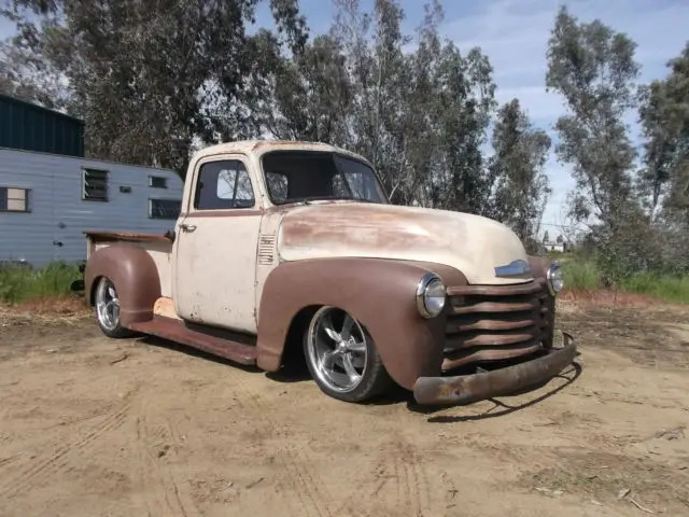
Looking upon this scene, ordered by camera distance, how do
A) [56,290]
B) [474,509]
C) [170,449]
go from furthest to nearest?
1. [56,290]
2. [170,449]
3. [474,509]

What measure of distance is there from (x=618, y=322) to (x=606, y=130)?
1884 cm

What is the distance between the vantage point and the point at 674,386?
520 centimetres

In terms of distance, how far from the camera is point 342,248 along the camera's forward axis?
15.0 ft

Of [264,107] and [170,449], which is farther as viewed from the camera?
[264,107]

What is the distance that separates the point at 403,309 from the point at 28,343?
15.6 feet

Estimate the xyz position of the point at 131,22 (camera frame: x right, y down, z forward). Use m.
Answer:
(-6.79, -7.55, 20.00)

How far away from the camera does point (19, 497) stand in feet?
10.0

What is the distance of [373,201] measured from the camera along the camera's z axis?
5.81m

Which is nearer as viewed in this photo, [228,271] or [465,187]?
[228,271]

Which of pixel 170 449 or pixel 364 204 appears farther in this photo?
pixel 364 204

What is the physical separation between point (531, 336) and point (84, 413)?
3.14 meters

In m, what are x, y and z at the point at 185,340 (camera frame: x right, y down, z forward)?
(-1.41, 0.73, 5.55)

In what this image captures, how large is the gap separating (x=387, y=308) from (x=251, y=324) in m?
1.59

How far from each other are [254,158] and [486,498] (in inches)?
135

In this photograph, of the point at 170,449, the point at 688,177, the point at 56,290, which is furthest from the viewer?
the point at 688,177

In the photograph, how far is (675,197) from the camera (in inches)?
992

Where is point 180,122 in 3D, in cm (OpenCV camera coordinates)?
(-556, -461, 2120)

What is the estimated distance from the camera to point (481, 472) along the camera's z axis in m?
3.31

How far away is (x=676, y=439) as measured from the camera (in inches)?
152

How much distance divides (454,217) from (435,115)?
55.9ft

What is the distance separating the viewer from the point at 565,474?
3287 millimetres

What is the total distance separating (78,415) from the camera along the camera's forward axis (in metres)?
4.26
